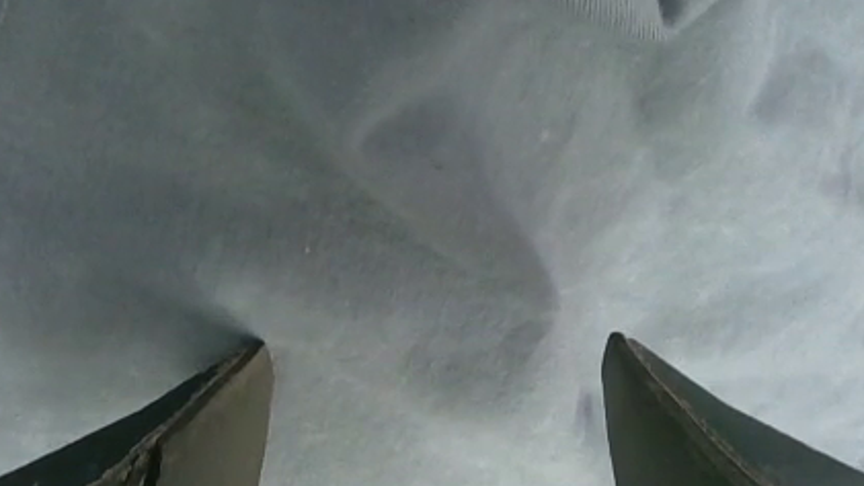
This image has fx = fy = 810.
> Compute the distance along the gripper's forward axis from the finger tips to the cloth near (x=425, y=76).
roughly 0.9 inches
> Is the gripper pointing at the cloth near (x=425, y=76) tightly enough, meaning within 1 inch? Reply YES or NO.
NO
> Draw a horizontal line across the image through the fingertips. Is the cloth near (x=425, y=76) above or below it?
above
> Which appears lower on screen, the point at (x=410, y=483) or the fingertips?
the point at (x=410, y=483)
